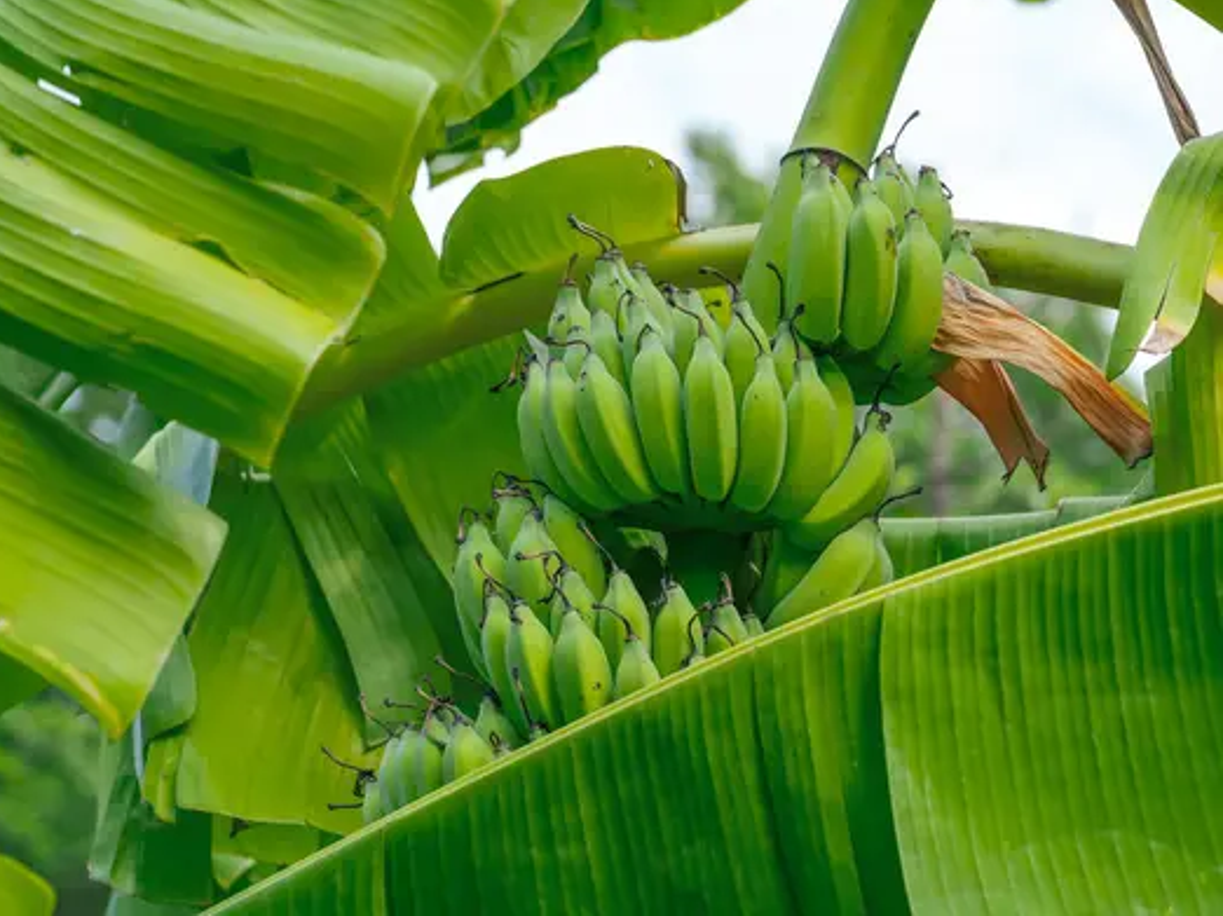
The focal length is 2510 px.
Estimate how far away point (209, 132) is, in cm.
155.3
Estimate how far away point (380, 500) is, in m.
1.955
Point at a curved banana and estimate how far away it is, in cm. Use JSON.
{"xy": [818, 256], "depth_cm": 163.3}
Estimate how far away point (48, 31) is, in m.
1.578
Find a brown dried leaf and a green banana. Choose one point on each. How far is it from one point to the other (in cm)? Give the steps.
Brown dried leaf: at (1046, 361), depth ≈ 167.2 cm
Green banana: at (807, 443), depth ≈ 158.7 cm
Offset across the image ≈ 17.7 cm
Depth offset = 167.2 − 158.7 = 8.5 cm
Straight-line distance = √(offset across the image² + depth offset²) = √(17.7² + 8.5²) = 19.6 cm
